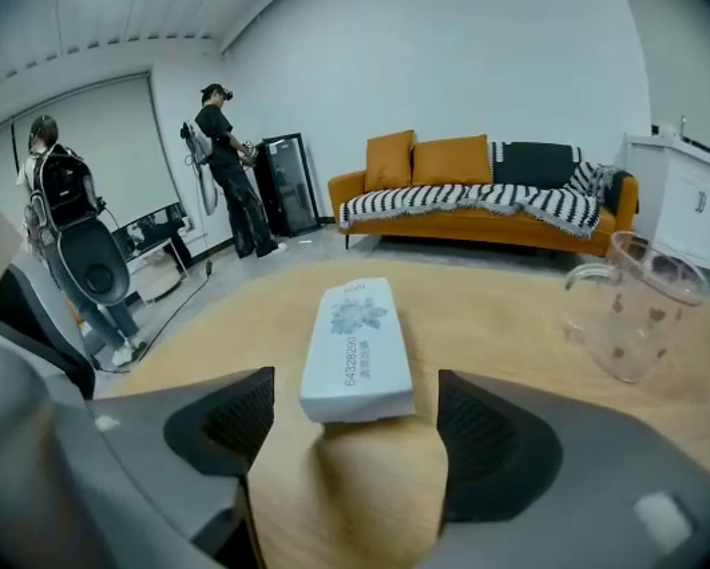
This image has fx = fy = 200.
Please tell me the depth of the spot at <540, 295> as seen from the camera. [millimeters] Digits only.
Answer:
187
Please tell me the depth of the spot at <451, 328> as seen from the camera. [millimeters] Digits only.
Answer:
185
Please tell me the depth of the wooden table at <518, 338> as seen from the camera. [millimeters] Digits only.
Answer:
155
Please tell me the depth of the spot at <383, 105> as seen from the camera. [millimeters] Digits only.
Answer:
1304
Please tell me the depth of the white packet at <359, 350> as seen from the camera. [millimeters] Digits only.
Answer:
109
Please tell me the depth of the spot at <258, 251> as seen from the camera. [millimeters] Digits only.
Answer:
1860
